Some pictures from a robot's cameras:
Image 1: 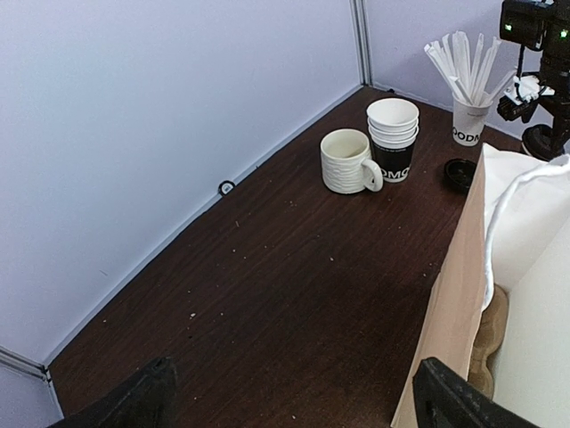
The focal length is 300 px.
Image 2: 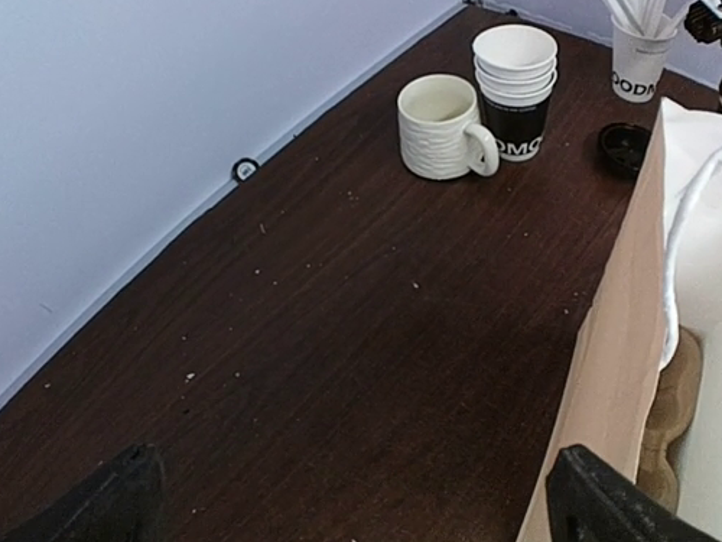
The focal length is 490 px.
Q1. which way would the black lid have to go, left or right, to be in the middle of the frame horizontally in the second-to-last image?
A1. left

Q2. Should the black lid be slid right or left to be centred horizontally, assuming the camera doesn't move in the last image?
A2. left

